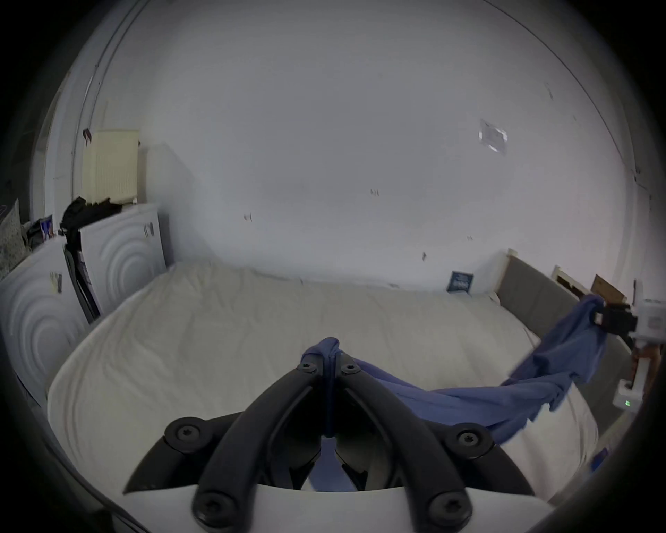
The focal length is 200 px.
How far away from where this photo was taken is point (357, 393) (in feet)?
0.227

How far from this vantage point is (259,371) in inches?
17.83

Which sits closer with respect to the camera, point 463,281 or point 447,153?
point 447,153

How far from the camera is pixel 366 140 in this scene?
811mm

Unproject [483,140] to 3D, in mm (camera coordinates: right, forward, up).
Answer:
(837, 741, 709)

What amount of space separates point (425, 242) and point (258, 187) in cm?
92.2

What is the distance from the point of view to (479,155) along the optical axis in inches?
30.71

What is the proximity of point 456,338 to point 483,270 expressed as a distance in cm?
66.9

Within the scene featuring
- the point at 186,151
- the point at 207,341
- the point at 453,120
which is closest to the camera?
the point at 207,341

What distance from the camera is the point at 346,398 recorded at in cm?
7.3

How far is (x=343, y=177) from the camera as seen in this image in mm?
887

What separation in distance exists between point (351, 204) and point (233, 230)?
0.661m

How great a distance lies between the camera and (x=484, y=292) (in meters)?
1.066

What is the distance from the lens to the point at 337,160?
0.856m

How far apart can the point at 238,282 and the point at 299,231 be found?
15.62 inches

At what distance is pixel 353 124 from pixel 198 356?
1.106 meters

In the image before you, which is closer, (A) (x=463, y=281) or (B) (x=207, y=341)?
(B) (x=207, y=341)

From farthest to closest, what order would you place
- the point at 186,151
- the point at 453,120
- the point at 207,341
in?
the point at 186,151 > the point at 453,120 > the point at 207,341

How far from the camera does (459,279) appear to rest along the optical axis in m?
1.060

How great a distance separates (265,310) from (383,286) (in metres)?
0.634

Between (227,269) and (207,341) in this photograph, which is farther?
(227,269)

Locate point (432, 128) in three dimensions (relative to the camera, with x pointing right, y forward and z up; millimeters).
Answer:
(498, 757, 701)

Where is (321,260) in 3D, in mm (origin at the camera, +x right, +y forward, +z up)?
(-66, 1052, 36)
